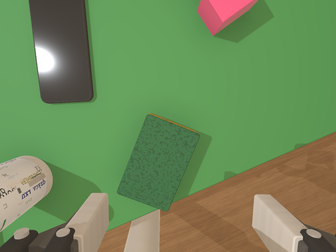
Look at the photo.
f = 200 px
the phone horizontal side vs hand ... left
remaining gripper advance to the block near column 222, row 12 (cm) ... 13
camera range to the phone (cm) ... 26
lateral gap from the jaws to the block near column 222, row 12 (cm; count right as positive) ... +6
